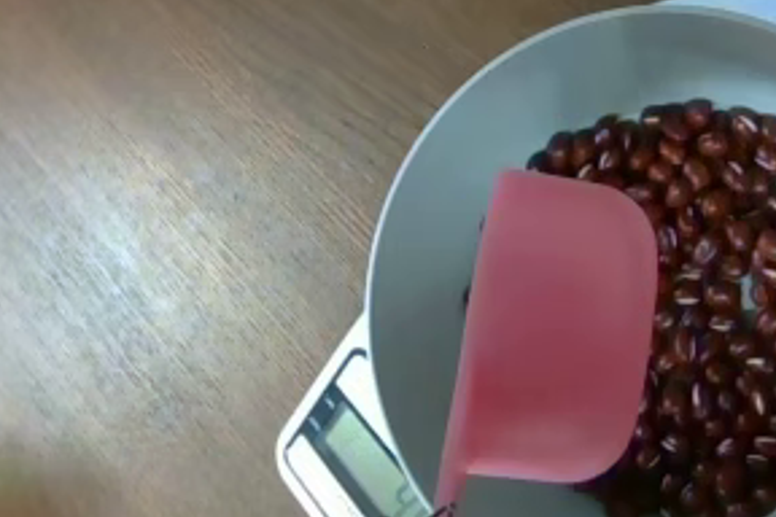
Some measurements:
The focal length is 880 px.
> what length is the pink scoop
4.2 cm
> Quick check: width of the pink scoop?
2.6 cm
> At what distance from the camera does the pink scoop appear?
12.2 cm
